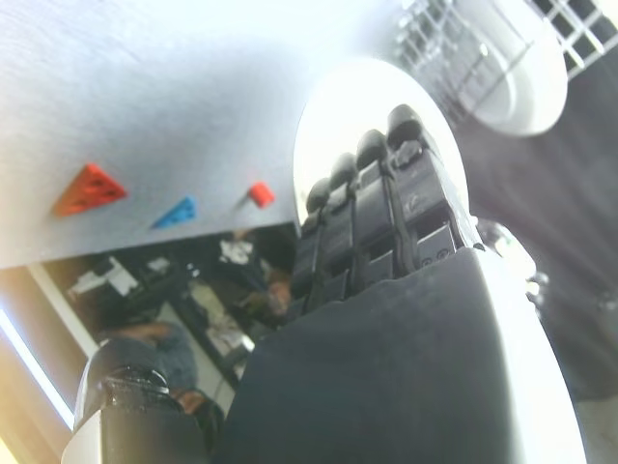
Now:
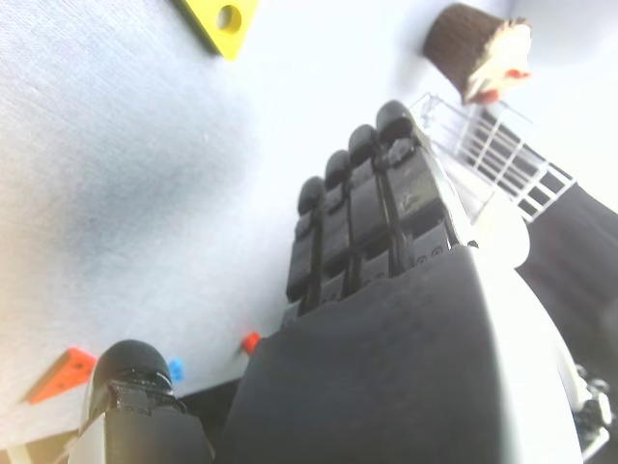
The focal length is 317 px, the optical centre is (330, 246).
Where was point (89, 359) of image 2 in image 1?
[108, 177]
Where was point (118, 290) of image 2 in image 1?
[130, 102]
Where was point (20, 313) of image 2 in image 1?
[35, 113]
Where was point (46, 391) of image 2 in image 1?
[70, 207]
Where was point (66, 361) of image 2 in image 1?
[85, 177]
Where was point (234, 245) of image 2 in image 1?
[247, 68]
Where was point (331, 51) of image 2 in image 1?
out of view
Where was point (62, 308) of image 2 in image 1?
[76, 114]
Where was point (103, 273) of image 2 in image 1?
[115, 76]
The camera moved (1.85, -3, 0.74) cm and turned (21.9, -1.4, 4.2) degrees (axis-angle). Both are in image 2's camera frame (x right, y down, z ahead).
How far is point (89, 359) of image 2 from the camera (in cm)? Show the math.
In image 1: (108, 177)
Lens distortion: small
Corrected for the turn = (108, 177) rotated by (-21.9, 1.4, -4.2) degrees = (119, 316)
Disparity in y = 316 − 359 = -43 px
Pixels from centre = 316 − 246 = 70 px
Depth = (focal length × move down − pixels from centre × move ahead) ÷ disparity = (317 × (-3) − 70 × 0.74) ÷ (-43) = (-951 − 51.8) ÷ (-43) = -1002.8 ÷ (-43) = 23.3 cm
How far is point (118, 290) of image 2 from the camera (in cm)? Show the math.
In image 1: (130, 102)
Lens distortion: small
Corrected for the turn = (130, 102) rotated by (-21.9, 1.4, -4.2) degrees = (151, 246)
Disparity in y = 246 − 290 = -44 px
Pixels from centre = 246 − 246 = 0 px
Depth = (focal length × move down − pixels from centre × move ahead) ÷ disparity = (317 × (-3) − 0 × 0.74) ÷ (-44) = (-951 − 0) ÷ (-44) = -951 ÷ (-44) = 21.6 cm
